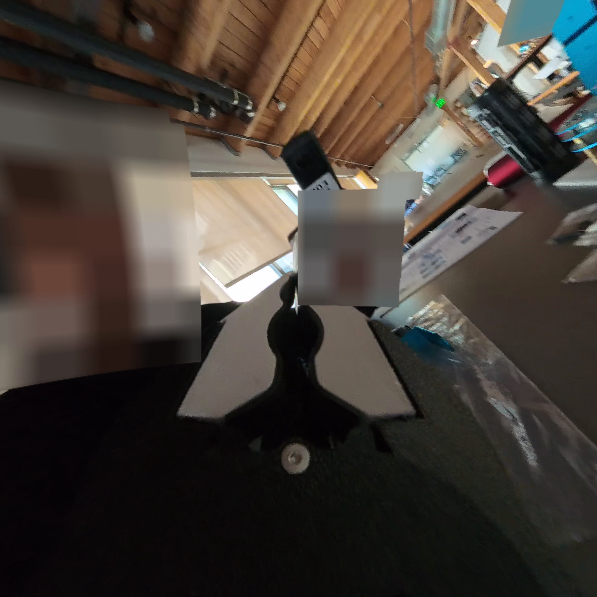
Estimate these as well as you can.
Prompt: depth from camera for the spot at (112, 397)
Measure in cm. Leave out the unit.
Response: 31.3

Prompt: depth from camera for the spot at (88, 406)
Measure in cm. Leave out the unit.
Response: 29.7

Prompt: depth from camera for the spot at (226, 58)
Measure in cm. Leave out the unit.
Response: 281.8

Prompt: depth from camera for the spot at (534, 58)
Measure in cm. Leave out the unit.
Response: 257.9

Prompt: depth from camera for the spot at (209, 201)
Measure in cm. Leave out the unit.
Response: 286.3

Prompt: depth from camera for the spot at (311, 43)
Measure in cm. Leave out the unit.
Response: 362.9

